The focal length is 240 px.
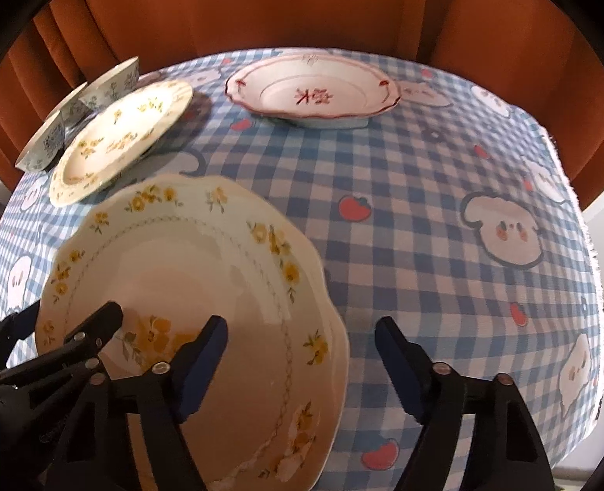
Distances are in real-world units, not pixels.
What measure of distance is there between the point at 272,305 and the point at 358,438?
9.1 centimetres

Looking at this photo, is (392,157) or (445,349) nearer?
(445,349)

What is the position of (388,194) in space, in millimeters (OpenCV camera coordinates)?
(65, -39, 170)

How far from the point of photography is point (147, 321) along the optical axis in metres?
0.120

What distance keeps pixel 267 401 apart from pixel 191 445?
5.9 cm

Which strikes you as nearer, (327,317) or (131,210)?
(327,317)

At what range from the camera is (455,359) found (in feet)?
0.372

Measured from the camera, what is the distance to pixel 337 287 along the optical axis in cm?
13.7

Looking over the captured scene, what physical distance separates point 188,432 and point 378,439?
10.8 cm

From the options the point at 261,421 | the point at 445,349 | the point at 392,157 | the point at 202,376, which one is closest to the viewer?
the point at 202,376

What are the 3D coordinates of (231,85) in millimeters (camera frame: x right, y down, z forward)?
(-70, -163, 195)

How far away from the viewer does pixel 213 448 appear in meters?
0.089

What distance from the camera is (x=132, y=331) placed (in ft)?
0.382

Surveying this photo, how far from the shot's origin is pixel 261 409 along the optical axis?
0.323ft

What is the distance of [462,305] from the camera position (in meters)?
0.127

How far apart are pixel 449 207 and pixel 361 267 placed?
0.098 meters

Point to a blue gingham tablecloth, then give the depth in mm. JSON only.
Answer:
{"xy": [438, 208], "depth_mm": 165}

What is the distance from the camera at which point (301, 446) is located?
0.244ft
